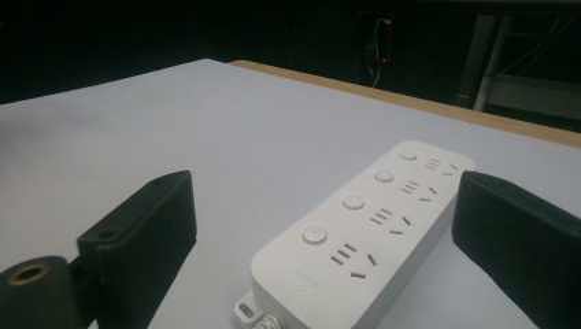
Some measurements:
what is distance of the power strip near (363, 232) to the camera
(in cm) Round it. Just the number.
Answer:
19
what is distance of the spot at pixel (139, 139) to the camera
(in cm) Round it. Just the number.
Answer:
38
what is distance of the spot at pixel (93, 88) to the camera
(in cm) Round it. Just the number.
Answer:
57
